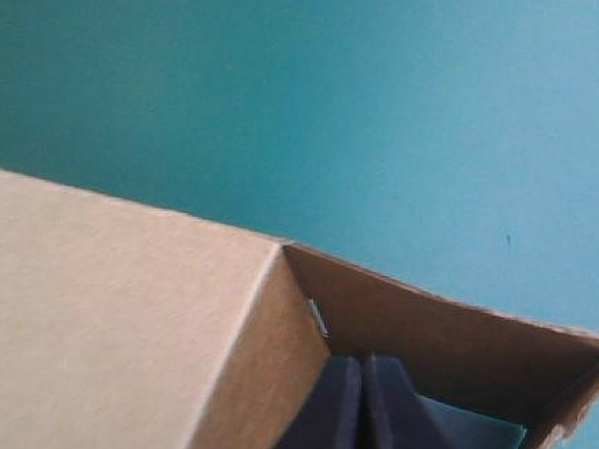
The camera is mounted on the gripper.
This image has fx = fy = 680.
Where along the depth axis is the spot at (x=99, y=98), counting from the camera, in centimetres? 47.2
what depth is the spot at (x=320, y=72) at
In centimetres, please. 44.7
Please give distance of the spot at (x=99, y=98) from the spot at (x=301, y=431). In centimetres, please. 41.9
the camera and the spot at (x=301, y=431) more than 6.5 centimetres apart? yes
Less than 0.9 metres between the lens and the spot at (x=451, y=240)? yes
